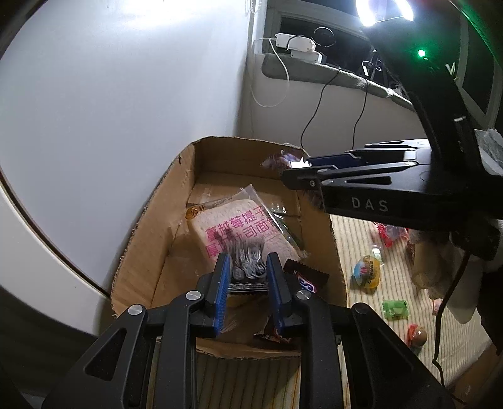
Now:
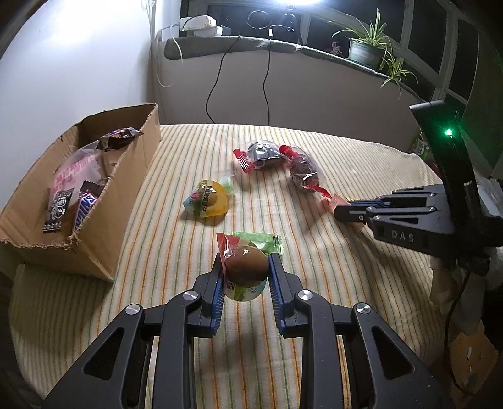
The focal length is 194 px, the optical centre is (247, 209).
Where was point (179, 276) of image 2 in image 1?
hidden
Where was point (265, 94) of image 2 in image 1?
[354, 134]
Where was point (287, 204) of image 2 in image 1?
[406, 275]
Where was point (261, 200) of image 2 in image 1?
[393, 271]
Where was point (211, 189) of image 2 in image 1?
[373, 265]
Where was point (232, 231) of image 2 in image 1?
[382, 298]
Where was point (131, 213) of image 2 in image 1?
hidden
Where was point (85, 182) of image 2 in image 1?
[288, 261]
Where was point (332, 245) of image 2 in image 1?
[427, 306]
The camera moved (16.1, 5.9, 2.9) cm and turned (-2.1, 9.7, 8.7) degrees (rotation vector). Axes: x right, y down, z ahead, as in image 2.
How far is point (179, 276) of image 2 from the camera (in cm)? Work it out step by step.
Same point in image 1: hidden, so can't triangulate
Depth ≈ 13.9 cm
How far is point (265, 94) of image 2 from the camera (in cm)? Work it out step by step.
Same point in image 1: (354, 134)
Lens distortion: too large to triangulate
Depth ≈ 54.7 cm
